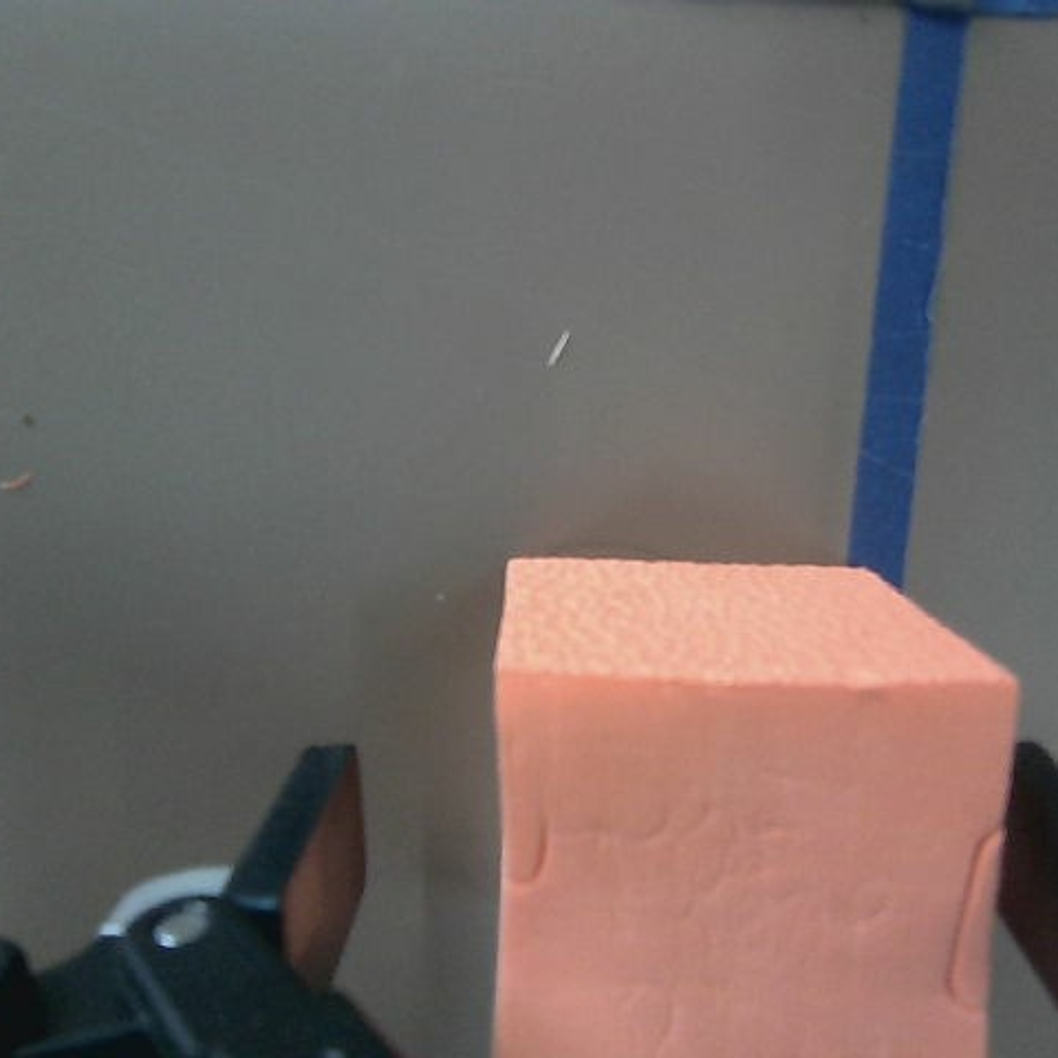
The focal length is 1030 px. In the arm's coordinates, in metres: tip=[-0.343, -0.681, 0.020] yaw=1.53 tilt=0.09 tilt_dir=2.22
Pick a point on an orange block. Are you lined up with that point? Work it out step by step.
Orange block: pixel (759, 754)
Where the gripper would land: (667, 775)
Offset right in the image ≈ 0.005 m
Offset up in the image ≈ 0.020 m
Image right, in the arm's axes = (cos(yaw), sin(yaw)) = (cos(1.53), sin(1.53)) = (0.041, 0.999)
Image up, in the arm's axes = (-sin(yaw), cos(yaw)) = (-0.999, 0.041)
Move = offset right × image right + offset up × image up = 0.005 × (0.041, 0.999) + 0.020 × (-0.999, 0.041) = (-0.020, 0.006) m
Goal = tip + move = (-0.343, -0.681) + (-0.020, 0.006) = (-0.363, -0.675) m
Distance to move = √((-0.020)² + 0.006²) = 0.021 m
Lined up (within 0.02 m)? 0.021 ≥ 0.02, so no
